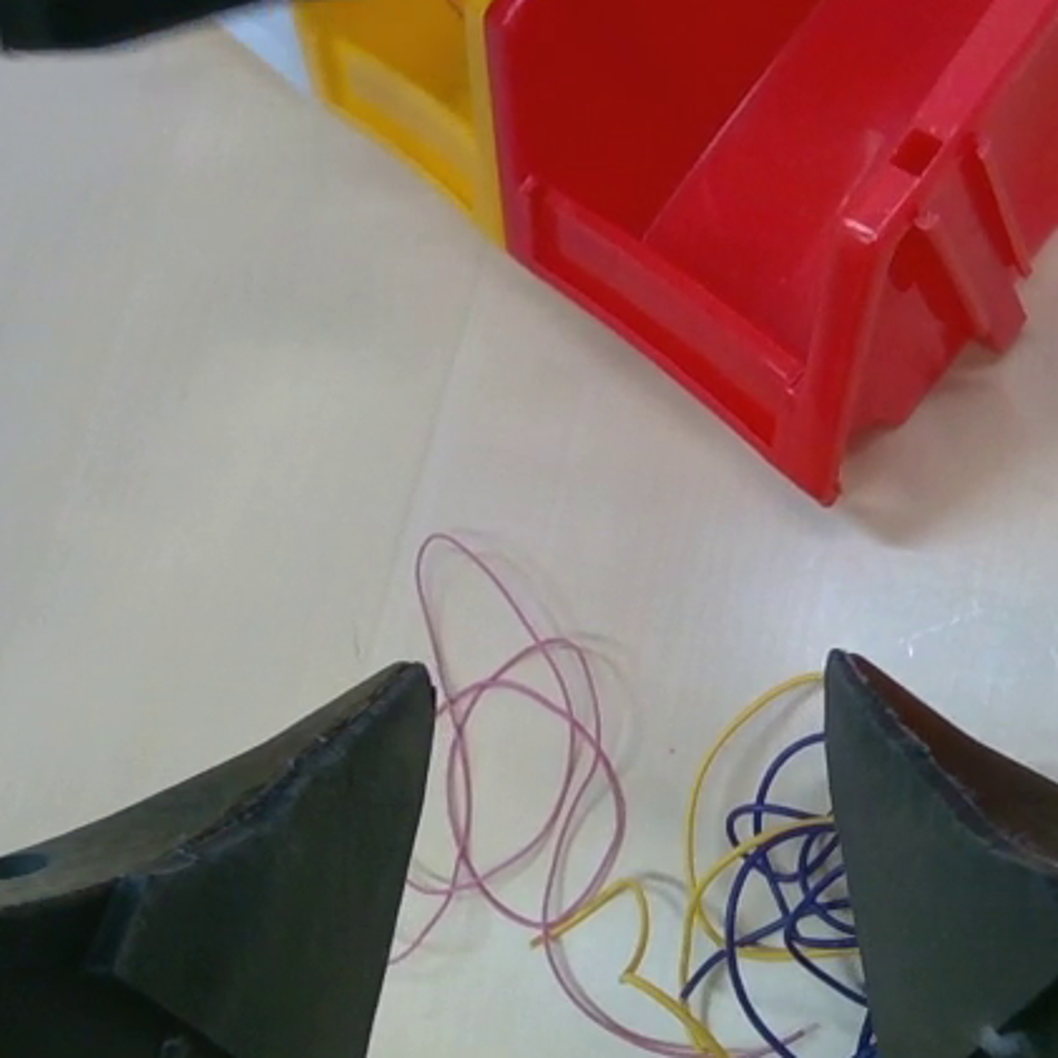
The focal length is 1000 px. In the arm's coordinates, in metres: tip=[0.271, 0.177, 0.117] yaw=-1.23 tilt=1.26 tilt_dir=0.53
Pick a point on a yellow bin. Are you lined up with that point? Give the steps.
Yellow bin: pixel (395, 54)
Where the gripper would land if lowered straight down: (852, 755)
Gap right in the image ≈ -0.109 m
Gap up in the image ≈ 0.215 m
Image right, in the arm's axes = (cos(yaw), sin(yaw)) = (cos(-1.23), sin(-1.23)) = (0.334, -0.942)
Image up, in the arm's axes = (-sin(yaw), cos(yaw)) = (0.942, 0.334)
Move = gap right × image right + gap up × image up = -0.109 × (0.334, -0.942) + 0.215 × (0.942, 0.334) = (0.166, 0.174) m
Target = tip + move = (0.271, 0.177) + (0.166, 0.174) = (0.437, 0.351) m
Length of the move = √(0.166² + 0.174²) = 0.240 m
Lined up (within 0.02 m)? 0.240 ≥ 0.02, so no
